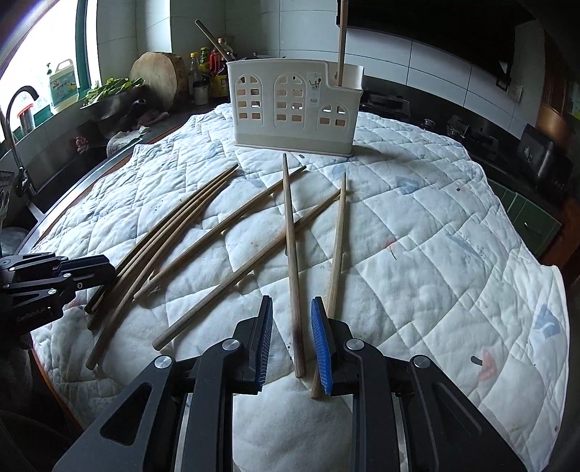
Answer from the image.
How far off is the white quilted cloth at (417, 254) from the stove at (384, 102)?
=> 79.8 cm
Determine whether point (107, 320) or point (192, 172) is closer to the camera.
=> point (107, 320)
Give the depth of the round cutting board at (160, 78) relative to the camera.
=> 55.7 cm
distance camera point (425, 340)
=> 13.2 cm
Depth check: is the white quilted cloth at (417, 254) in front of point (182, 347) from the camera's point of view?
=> no
